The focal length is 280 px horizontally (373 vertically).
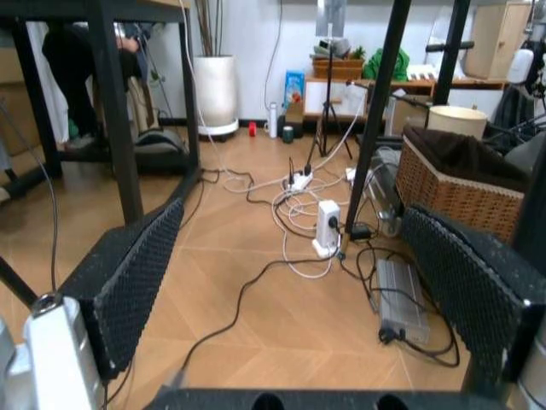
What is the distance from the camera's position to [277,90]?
8.242ft

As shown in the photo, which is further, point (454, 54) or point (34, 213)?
point (454, 54)

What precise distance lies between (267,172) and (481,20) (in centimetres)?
190.2

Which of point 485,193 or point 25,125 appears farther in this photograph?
point 25,125

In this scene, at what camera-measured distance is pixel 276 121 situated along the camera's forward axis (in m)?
2.36

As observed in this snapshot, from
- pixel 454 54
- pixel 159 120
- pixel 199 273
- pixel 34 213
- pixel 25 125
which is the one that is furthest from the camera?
pixel 159 120

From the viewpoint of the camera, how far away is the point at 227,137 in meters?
2.40

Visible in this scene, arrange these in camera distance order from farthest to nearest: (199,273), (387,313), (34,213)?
1. (34,213)
2. (199,273)
3. (387,313)

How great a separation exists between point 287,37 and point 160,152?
139.0 cm

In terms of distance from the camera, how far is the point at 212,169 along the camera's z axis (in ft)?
6.04

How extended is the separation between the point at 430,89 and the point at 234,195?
64.55 inches

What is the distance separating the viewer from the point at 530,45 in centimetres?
103.0

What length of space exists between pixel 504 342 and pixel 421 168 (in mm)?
1090

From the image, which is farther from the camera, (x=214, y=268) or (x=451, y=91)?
(x=451, y=91)

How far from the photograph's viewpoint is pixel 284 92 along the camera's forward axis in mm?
2384

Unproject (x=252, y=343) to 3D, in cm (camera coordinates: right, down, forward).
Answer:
(-5.9, 31.1, 83.1)

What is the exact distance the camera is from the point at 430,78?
2.10 m

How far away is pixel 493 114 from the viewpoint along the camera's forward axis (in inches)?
87.93

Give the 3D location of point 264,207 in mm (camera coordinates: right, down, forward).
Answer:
(-39, 8, 1456)

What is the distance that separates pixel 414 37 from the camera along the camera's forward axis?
2.31m

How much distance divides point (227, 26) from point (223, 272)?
191.5 centimetres

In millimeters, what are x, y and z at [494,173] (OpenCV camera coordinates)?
(853, -92, 1053)

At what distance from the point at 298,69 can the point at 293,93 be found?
0.24 metres
